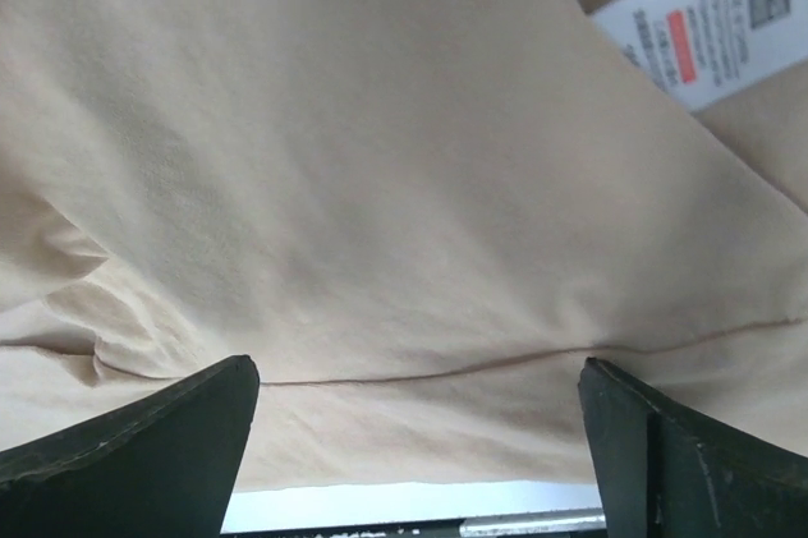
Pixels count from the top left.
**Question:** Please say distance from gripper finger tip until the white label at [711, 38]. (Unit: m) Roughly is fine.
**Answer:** 0.10

